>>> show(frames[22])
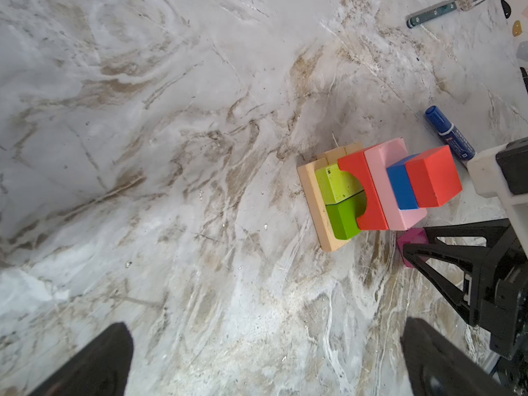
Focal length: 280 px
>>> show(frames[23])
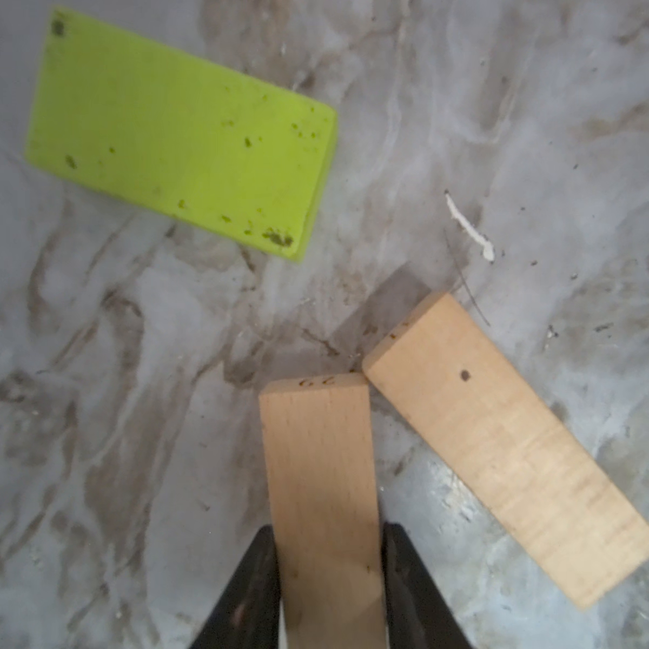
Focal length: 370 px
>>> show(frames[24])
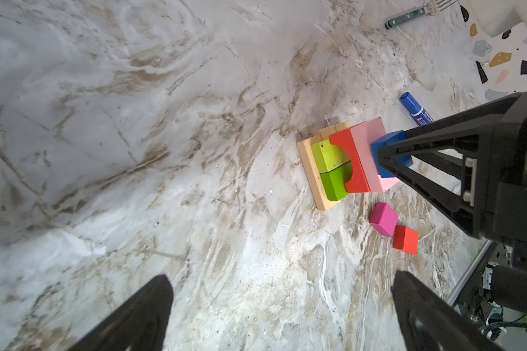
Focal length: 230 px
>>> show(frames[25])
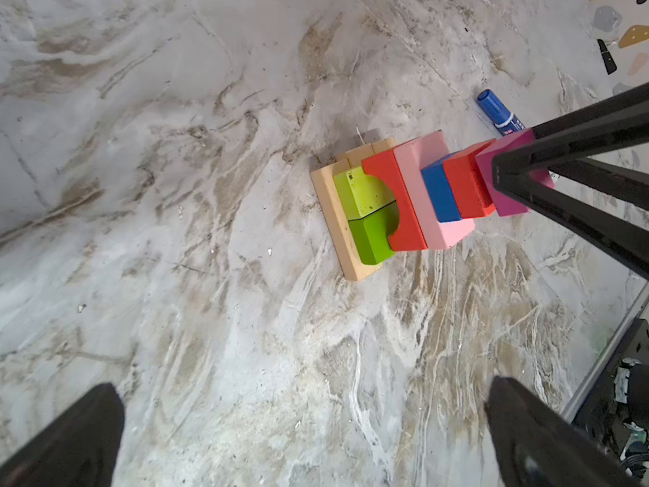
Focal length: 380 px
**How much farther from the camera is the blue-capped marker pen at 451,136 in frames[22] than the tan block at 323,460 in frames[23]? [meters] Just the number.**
0.274

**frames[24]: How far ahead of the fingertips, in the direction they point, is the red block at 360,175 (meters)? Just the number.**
0.122

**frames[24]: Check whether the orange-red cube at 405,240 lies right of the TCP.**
yep

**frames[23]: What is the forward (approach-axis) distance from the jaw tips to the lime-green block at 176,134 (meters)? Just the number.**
0.024

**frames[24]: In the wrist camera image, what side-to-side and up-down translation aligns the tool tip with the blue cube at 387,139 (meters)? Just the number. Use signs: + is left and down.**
[-0.087, -0.016]

